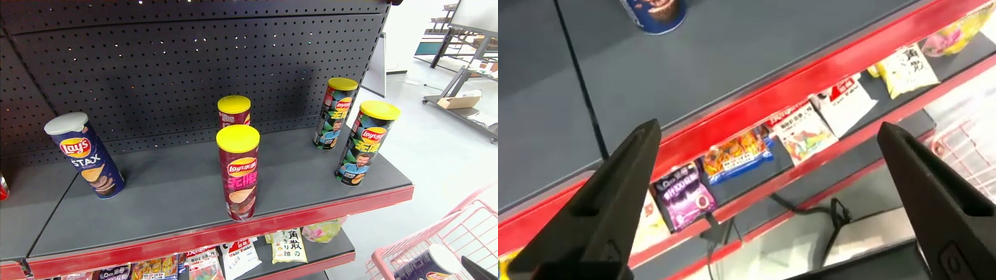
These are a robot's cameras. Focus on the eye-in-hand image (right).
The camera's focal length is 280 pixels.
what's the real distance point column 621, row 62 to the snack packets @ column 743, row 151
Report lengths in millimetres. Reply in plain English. It comes to 390 millimetres.
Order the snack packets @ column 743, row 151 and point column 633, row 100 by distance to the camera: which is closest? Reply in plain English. It looks like point column 633, row 100 is nearer.
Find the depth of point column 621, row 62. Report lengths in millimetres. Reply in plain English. Its depth is about 326 millimetres.
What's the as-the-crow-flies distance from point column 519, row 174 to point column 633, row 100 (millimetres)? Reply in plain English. Estimated: 137 millimetres.
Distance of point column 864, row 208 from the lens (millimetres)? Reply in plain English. Roughly 1099 millimetres from the viewpoint.
